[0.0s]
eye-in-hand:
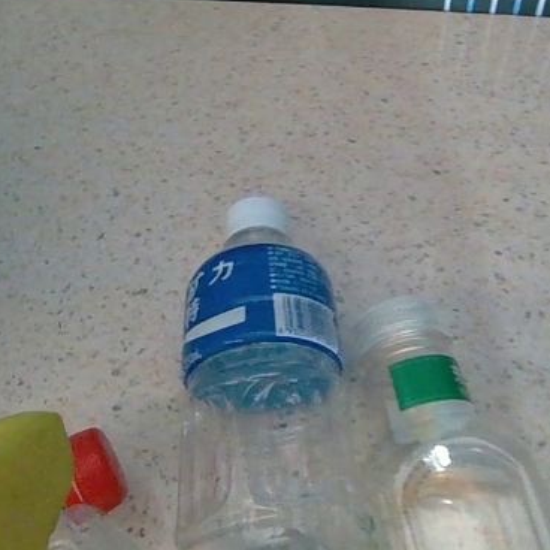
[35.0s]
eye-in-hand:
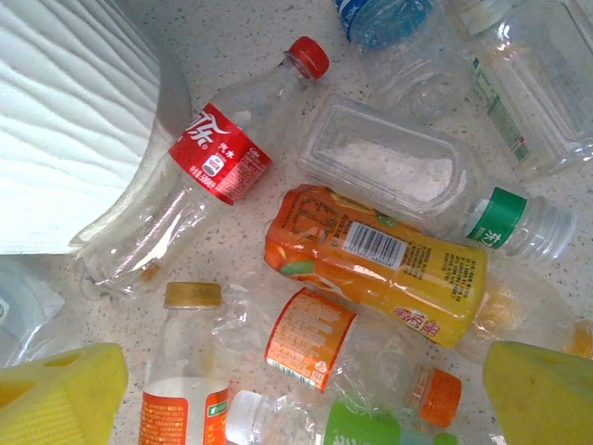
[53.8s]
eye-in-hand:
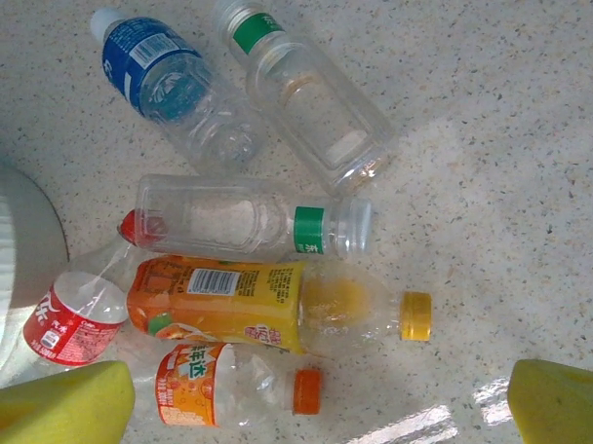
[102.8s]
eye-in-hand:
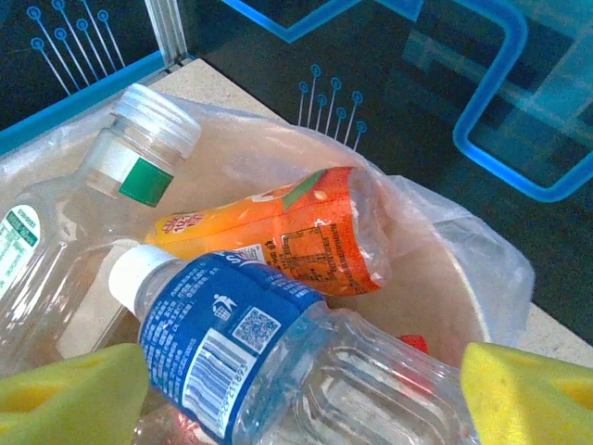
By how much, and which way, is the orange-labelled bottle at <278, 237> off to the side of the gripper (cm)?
Left: 1.0 centimeters
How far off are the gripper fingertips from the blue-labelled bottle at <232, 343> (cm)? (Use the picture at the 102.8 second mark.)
3.0 centimeters
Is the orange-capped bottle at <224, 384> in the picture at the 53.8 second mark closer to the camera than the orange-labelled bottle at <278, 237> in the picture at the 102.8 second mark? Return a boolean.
False
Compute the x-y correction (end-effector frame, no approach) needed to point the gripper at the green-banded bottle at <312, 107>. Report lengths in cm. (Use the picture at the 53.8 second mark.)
Left: 0.3 centimeters; up: 4.0 centimeters
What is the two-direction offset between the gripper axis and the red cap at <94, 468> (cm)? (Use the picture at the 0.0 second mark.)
Left: 9.0 centimeters; down: 9.4 centimeters
